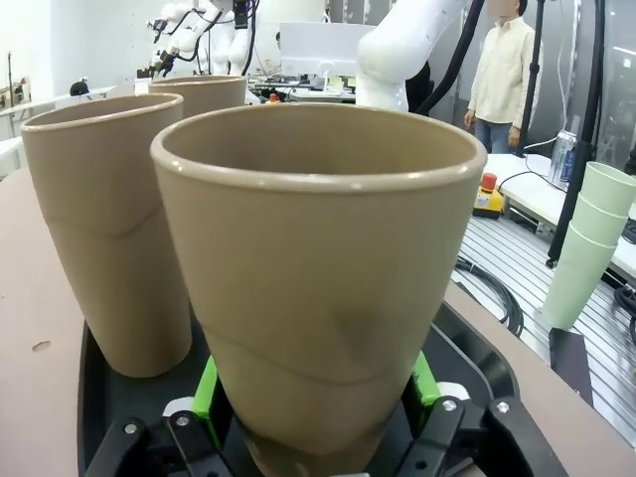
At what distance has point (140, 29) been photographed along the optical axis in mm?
3773

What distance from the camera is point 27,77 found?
8.755 feet

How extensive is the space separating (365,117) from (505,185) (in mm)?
864

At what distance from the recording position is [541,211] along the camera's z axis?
28.43 inches

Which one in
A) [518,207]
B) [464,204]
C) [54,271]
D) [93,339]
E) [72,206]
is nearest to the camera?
[464,204]

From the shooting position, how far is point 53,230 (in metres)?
0.139

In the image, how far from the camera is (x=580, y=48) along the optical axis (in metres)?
1.766

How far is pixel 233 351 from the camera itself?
79mm

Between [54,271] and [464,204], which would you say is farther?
[54,271]

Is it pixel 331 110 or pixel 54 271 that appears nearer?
pixel 331 110

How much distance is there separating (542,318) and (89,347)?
0.587m

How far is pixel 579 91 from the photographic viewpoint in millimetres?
1896

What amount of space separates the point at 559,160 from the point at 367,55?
0.635m

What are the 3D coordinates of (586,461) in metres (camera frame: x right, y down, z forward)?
(0.169, 0.137, 0.146)

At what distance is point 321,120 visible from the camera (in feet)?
0.370

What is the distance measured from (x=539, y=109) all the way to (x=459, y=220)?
2889mm

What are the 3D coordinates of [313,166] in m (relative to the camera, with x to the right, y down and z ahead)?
(-0.001, -0.025, 0.117)

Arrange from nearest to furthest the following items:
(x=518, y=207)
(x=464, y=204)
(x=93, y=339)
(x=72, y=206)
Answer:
1. (x=464, y=204)
2. (x=72, y=206)
3. (x=93, y=339)
4. (x=518, y=207)

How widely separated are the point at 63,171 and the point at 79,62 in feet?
14.516

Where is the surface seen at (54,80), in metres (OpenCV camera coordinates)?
(-2.532, -1.553, 2.582)

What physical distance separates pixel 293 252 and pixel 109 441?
0.076 m

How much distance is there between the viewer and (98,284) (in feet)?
0.512

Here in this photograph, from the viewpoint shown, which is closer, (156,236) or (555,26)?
(156,236)
